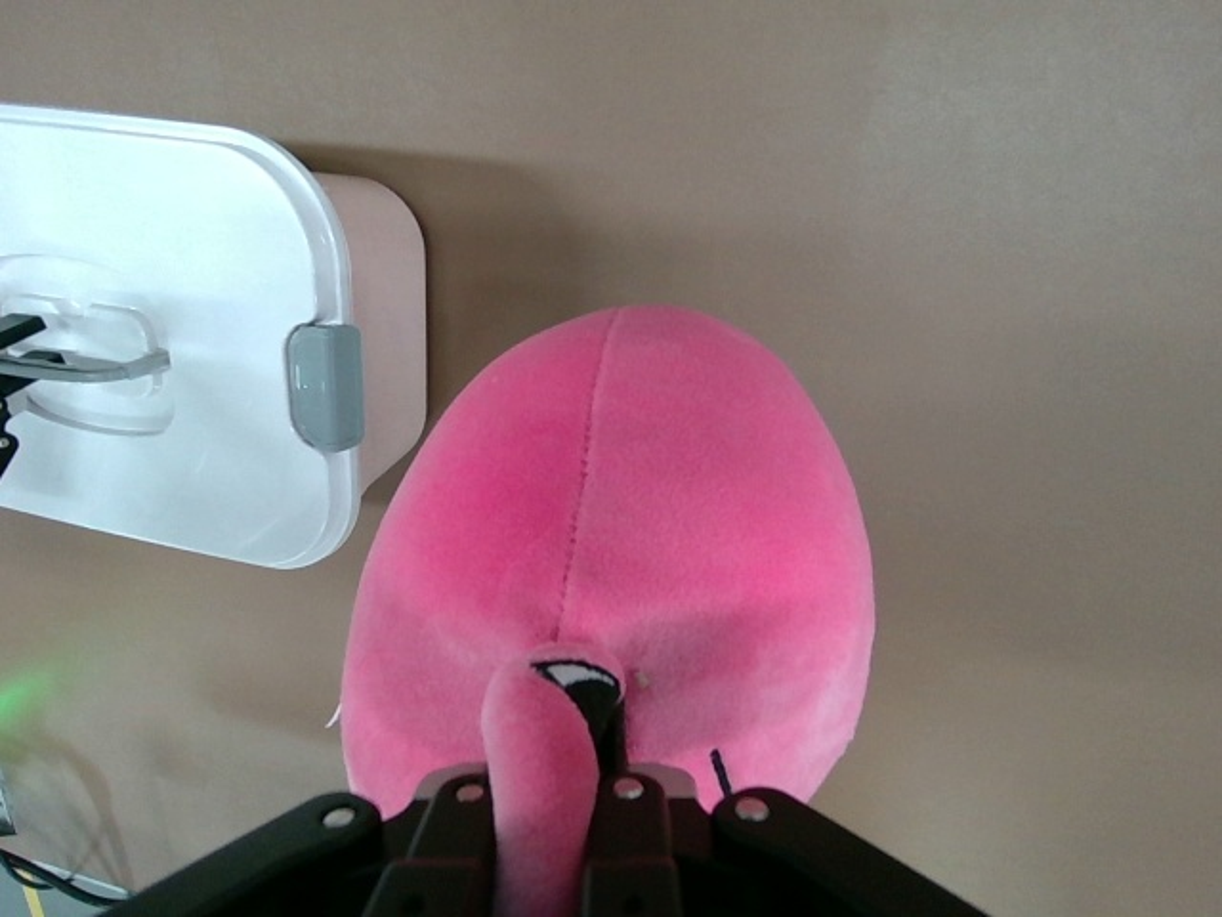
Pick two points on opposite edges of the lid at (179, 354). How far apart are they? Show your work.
True size: about 23.2 cm
Endpoints: (179, 123), (179, 547)
Size in the image = 547 - 123 = 424 px
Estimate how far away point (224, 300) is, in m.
0.367
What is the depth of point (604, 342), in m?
0.189
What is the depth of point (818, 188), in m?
0.422
